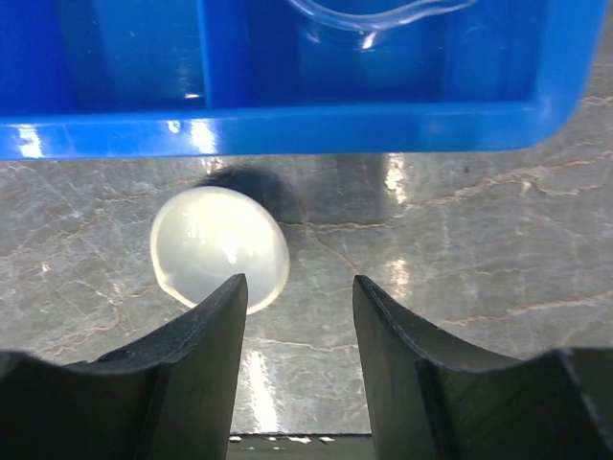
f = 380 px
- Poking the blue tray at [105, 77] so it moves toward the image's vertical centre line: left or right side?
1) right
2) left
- 2
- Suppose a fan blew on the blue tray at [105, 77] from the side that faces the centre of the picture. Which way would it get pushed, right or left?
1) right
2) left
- 2
